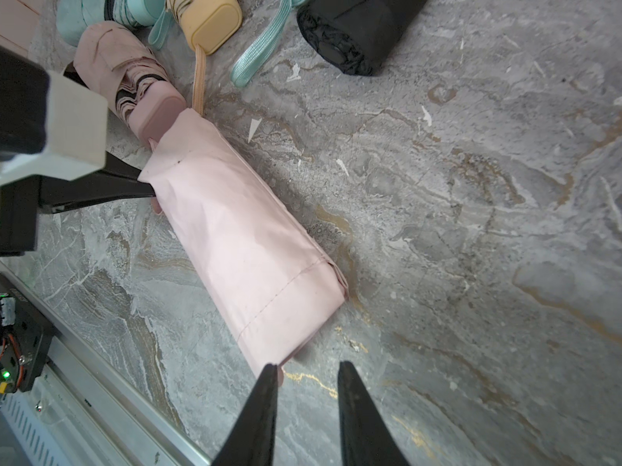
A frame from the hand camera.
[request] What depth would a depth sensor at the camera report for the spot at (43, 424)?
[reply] 26.9cm
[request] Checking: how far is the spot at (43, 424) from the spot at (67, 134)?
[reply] 32.6cm
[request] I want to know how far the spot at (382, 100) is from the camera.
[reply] 16.6cm
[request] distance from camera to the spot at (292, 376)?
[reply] 16.6cm
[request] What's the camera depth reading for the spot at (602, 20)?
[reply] 12.5cm
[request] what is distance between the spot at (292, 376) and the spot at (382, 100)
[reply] 17.4cm
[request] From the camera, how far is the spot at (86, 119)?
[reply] 10.8cm
